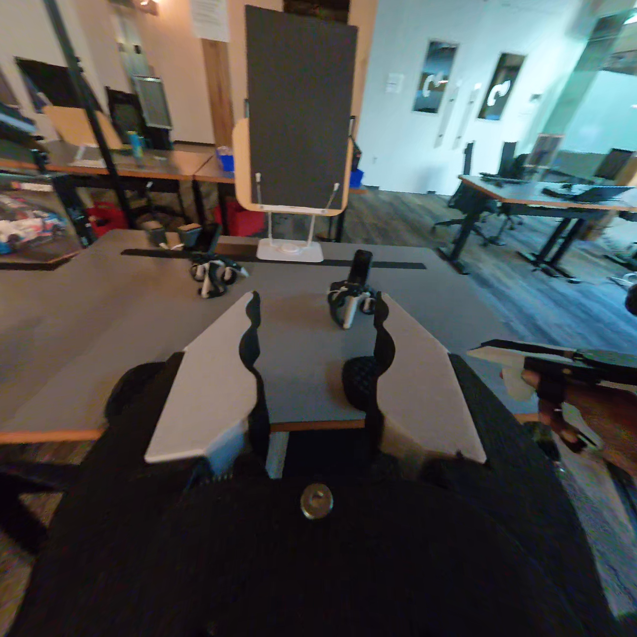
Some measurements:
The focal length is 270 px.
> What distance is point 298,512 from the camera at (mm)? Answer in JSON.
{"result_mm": 49}
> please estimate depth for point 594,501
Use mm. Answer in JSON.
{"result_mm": 1161}
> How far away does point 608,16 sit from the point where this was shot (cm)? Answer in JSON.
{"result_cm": 362.8}
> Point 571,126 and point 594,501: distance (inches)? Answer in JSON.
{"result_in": 214.1}
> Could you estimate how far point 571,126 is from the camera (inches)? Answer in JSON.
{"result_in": 160.7}
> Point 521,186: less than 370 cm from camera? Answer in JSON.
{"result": true}
